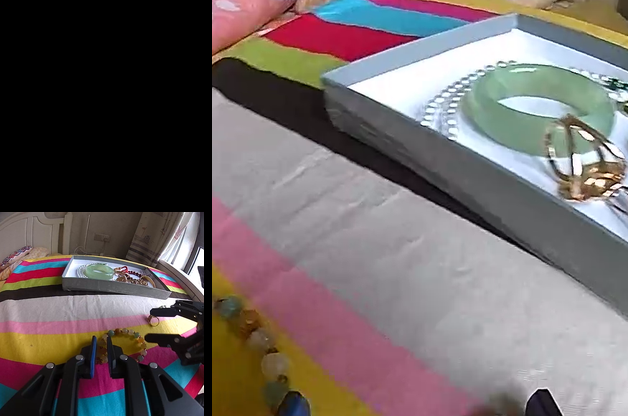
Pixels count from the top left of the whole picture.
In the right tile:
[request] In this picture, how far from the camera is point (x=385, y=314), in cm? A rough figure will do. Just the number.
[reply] 15
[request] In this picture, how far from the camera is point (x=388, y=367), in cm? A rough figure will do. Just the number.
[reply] 13
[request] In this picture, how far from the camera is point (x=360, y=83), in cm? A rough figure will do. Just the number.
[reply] 25
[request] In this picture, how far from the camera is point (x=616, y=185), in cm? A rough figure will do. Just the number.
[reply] 17
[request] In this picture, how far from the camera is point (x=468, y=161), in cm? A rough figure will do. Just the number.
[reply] 17
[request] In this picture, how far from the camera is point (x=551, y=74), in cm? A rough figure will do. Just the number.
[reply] 24
